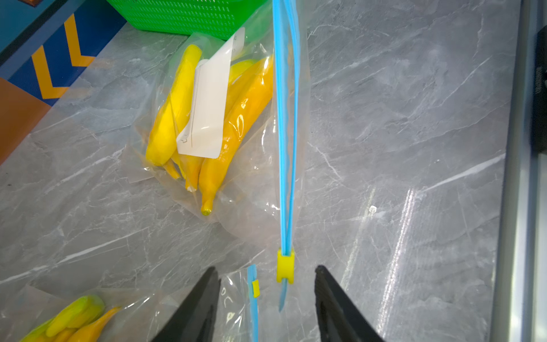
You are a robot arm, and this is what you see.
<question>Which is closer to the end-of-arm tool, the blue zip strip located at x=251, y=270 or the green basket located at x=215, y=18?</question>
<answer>the blue zip strip</answer>
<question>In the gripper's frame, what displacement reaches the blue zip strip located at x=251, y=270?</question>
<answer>left: 1.9 cm, down: 11.3 cm, forward: 8.7 cm</answer>
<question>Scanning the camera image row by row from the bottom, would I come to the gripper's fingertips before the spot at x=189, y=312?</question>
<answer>no</answer>
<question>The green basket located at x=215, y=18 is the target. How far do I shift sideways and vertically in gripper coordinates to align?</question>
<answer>left: 8.5 cm, up: 15.0 cm</answer>
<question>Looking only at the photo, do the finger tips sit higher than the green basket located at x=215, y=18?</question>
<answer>no</answer>
